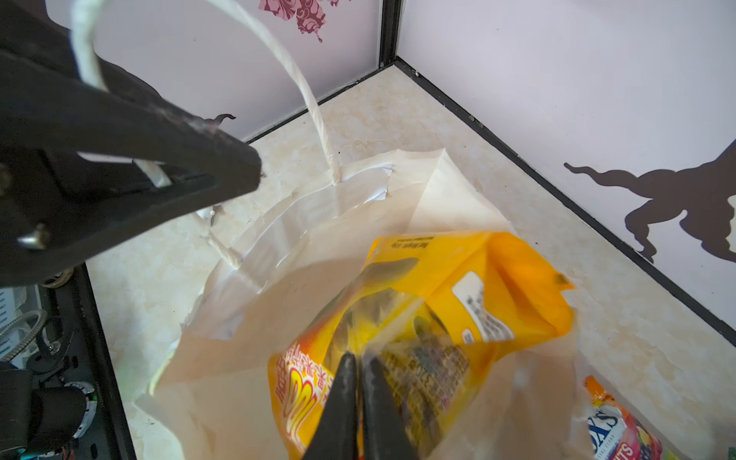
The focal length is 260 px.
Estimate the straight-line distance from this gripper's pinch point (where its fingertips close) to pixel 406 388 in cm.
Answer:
1.8

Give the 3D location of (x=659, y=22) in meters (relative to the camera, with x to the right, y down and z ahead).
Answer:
(0.356, -0.218, 0.303)

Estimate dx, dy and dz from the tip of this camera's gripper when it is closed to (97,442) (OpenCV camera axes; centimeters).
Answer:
(-31.3, 19.8, 21.4)

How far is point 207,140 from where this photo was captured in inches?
3.43

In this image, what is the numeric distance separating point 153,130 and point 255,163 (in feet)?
0.11

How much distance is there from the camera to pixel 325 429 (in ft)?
0.21

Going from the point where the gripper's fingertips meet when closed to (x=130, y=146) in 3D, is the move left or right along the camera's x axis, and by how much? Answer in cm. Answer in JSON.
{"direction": "left", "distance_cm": 6.4}

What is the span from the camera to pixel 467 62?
0.51 metres

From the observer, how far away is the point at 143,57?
1.262 feet

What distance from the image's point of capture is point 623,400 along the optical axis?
332 millimetres

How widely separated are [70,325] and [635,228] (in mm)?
882

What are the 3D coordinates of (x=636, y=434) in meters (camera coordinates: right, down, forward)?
(0.309, 0.221, 0.286)

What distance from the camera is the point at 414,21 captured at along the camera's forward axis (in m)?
0.56

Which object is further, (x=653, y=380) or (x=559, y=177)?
(x=559, y=177)

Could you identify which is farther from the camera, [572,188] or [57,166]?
[572,188]

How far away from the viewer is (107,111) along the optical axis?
0.07m

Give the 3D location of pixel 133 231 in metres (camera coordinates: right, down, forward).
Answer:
(-0.082, 0.003, 0.094)

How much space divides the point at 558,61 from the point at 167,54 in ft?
1.99

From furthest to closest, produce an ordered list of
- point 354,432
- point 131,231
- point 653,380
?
point 653,380, point 131,231, point 354,432

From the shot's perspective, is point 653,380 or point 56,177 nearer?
point 56,177

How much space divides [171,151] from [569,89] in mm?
534

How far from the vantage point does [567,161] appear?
0.46 metres

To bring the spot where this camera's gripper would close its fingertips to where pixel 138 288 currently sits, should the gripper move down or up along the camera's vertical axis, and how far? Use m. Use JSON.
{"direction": "down", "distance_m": 0.046}

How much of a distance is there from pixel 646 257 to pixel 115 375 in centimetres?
82.2

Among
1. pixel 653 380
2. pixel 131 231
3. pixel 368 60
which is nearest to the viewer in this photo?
pixel 131 231

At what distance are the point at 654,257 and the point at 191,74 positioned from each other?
81.8 cm

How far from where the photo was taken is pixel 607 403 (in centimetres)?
30.4
